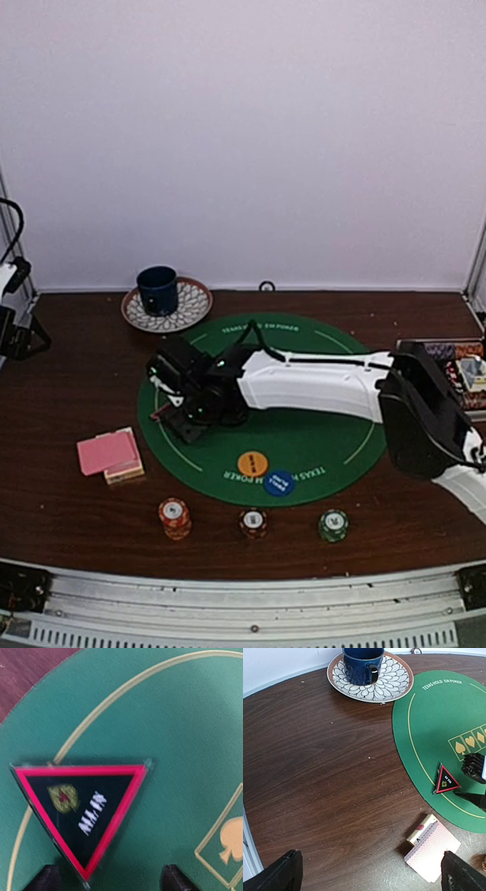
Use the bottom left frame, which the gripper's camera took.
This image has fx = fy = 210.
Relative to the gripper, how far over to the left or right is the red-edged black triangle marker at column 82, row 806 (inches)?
Left: 0.5 inches
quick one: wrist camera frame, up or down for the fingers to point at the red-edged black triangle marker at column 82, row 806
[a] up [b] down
a
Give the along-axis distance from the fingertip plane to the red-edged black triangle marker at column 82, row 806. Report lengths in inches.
0.6 inches
